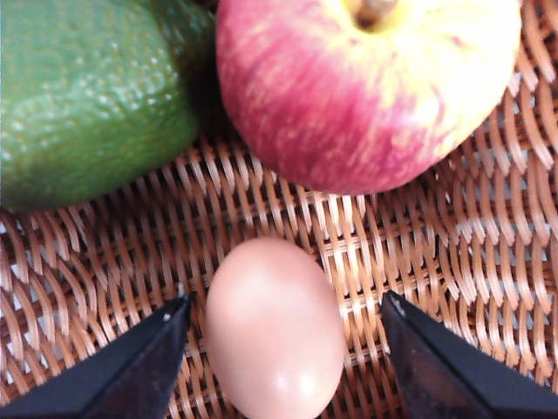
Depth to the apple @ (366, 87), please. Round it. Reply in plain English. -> From the viewpoint of this photo, the apple @ (366, 87) is 0.08 m away.
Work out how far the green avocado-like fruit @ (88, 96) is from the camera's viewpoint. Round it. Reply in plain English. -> From the viewpoint of this photo, the green avocado-like fruit @ (88, 96) is 0.09 m away.
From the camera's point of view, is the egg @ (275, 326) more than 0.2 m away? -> nope
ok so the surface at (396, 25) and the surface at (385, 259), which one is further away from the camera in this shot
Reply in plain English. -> Depth comparison of the surface at (396, 25) and the surface at (385, 259): the farther is the surface at (385, 259).
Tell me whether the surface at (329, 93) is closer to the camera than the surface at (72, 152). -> yep
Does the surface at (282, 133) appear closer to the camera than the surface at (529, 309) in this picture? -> yep
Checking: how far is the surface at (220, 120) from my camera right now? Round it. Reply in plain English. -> The z-distance from the camera to the surface at (220, 120) is 0.14 m.
